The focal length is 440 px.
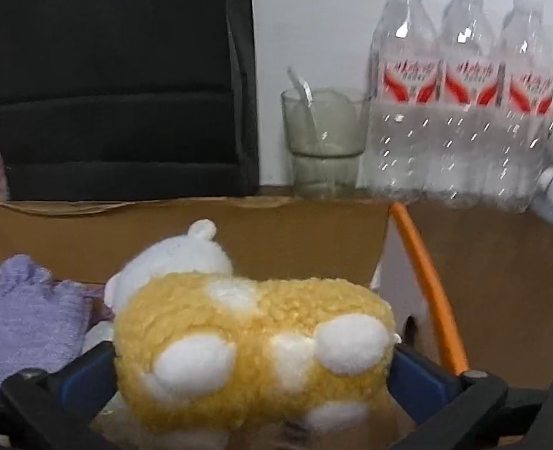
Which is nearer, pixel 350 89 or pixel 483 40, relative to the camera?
pixel 483 40

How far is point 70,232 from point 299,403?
247 mm

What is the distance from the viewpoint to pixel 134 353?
0.112 m

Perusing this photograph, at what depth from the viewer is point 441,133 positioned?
1.322ft

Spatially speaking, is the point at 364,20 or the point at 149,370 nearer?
the point at 149,370

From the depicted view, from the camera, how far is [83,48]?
0.340m

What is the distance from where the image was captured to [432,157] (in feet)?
1.380

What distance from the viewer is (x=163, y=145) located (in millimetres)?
369

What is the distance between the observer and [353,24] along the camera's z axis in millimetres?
412

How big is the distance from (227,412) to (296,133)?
342mm

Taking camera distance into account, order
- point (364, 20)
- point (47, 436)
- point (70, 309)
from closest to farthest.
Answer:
point (47, 436) → point (70, 309) → point (364, 20)

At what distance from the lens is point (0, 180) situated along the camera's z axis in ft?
1.452

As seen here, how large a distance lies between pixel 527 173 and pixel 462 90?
12.1cm

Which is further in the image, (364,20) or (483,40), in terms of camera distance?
(364,20)

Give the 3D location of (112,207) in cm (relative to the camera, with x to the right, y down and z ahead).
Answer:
(-11.1, -1.3, 28.6)

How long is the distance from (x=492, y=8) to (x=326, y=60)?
189 millimetres

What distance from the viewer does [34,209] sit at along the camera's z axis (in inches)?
11.58

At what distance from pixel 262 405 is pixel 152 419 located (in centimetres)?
3.1

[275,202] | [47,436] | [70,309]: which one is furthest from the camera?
[275,202]

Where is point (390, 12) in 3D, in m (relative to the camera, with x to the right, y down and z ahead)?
(0.109, -0.202, 0.377)

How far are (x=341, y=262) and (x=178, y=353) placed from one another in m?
0.205

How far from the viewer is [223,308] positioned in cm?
11.9

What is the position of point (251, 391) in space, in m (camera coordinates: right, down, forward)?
(-0.006, 0.044, 0.112)
